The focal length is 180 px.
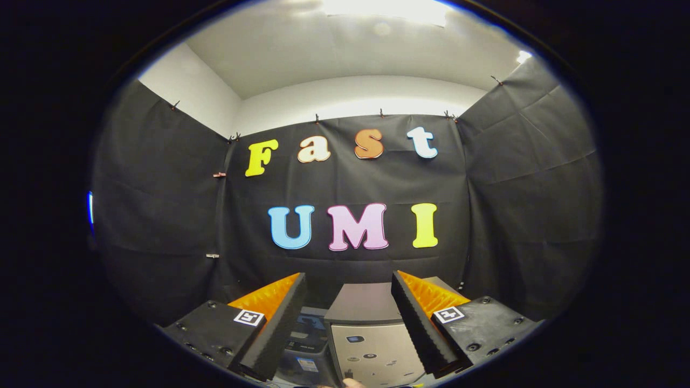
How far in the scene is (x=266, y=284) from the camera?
100.2cm

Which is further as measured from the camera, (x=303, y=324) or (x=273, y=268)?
(x=273, y=268)

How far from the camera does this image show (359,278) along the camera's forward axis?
3.162 ft

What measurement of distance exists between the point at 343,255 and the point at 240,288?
89.7 cm

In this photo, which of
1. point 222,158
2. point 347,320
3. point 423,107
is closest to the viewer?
point 347,320

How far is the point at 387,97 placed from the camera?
56.80 inches

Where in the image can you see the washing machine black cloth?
(161,215)

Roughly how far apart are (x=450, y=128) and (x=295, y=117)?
1.40m

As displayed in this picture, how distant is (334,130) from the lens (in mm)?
1170

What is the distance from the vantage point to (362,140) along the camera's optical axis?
1.12 meters

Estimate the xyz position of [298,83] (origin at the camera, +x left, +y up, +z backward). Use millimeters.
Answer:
(632, 1660, -1643)

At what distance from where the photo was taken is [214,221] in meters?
1.06

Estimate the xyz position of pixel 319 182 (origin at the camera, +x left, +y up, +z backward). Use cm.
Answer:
(19.4, 13.8, -111.4)

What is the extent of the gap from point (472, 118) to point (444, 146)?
0.33 m

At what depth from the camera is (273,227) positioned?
108.2cm

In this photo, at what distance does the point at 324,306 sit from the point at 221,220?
103.1cm

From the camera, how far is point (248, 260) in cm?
104.5

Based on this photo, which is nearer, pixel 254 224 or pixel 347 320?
pixel 347 320
